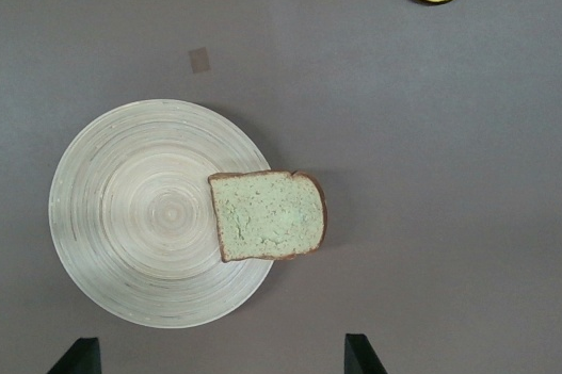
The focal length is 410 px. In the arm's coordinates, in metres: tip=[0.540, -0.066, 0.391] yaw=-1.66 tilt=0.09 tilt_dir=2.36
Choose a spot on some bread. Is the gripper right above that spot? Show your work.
Bread: at (269, 215)
Going straight down, the gripper lands at: (259, 194)
Error right in the picture ≈ 0.011 m
Error up in the picture ≈ -0.026 m
Picture right, in the arm's axes = (cos(yaw), sin(yaw)) = (cos(-1.66), sin(-1.66)) = (-0.089, -0.996)
Picture up, in the arm's axes = (-sin(yaw), cos(yaw)) = (0.996, -0.089)
Move = error right * picture right + error up * picture up = 0.011 * (-0.089, -0.996) + (-0.026) * (0.996, -0.089) = (-0.027, -0.009) m
Target = tip + move = (0.540, -0.066) + (-0.027, -0.009) = (0.513, -0.075) m
Length of the move = sqrt((-0.027)^2 + (-0.009)^2) = 0.028 m
Lined up (within 0.02 m)? 0.028 >= 0.02, so no
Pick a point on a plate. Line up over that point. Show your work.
Plate: at (135, 215)
Going straight down, the gripper lands at: (259, 194)
Error right in the picture ≈ -0.169 m
Error up in the picture ≈ -0.036 m
Picture right, in the arm's axes = (cos(yaw), sin(yaw)) = (cos(-1.66), sin(-1.66)) = (-0.089, -0.996)
Picture up, in the arm's axes = (-sin(yaw), cos(yaw)) = (0.996, -0.089)
Move = error right * picture right + error up * picture up = -0.169 * (-0.089, -0.996) + (-0.036) * (0.996, -0.089) = (-0.021, 0.172) m
Target = tip + move = (0.540, -0.066) + (-0.021, 0.172) = (0.519, 0.106) m
Length of the move = sqrt((-0.021)^2 + 0.172^2) = 0.173 m
Already lined up (within 0.02 m)? 0.173 >= 0.02, so no
